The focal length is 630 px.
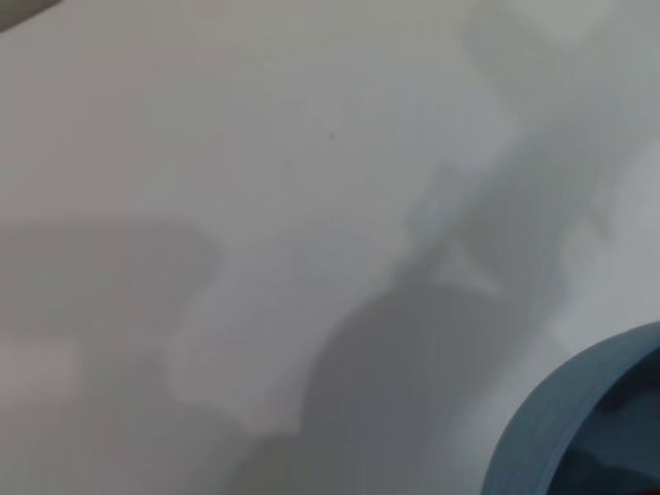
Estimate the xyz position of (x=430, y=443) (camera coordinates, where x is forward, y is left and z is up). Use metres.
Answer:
(0.273, -0.046, -0.084)

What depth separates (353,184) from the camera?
1.031 ft

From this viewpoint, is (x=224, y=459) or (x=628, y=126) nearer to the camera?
(x=224, y=459)

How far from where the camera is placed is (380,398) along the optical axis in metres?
0.276

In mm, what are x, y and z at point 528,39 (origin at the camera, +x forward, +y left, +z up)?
(378, -122, 126)

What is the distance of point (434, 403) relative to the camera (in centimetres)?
28.1

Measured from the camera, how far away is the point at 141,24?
32.4cm

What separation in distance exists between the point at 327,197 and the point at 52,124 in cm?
13.2

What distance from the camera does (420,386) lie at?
282 millimetres

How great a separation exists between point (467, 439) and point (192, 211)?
0.527 ft

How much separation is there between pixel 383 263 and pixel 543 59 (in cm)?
17.3

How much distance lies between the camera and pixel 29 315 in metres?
0.259

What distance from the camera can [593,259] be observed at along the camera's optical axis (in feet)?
1.075

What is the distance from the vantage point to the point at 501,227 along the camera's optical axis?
12.72 inches

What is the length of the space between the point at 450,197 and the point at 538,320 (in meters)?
0.075

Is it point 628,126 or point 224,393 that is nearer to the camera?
point 224,393

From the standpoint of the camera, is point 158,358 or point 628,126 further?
point 628,126

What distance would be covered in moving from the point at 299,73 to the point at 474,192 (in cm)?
11.1

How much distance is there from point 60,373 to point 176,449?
0.055m

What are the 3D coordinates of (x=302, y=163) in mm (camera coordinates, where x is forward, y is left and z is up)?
(313, 10, 43)

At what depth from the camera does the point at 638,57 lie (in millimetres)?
392
